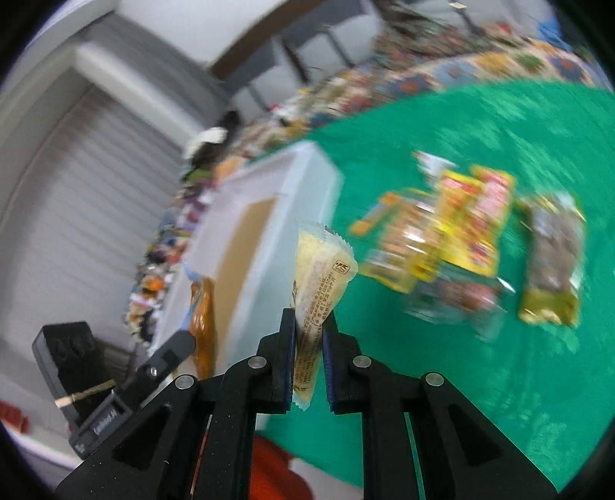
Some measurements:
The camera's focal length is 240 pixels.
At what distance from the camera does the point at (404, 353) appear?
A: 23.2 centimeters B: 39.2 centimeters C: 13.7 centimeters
A: 23.2 centimeters
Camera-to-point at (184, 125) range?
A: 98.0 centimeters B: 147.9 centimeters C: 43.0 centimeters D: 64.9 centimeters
B: 147.9 centimeters
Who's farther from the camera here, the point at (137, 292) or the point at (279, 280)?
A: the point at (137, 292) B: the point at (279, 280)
A: the point at (137, 292)
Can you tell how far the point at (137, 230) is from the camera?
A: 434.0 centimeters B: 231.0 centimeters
B: 231.0 centimeters
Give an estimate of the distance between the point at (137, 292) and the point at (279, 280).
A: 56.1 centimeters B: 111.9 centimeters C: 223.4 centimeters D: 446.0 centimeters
B: 111.9 centimeters
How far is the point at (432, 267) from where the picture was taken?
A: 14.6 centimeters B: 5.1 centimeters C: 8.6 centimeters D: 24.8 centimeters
D: 24.8 centimeters
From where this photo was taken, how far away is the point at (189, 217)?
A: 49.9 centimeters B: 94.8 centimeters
B: 94.8 centimeters
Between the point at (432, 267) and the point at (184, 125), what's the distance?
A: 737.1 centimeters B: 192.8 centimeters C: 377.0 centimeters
B: 192.8 centimeters
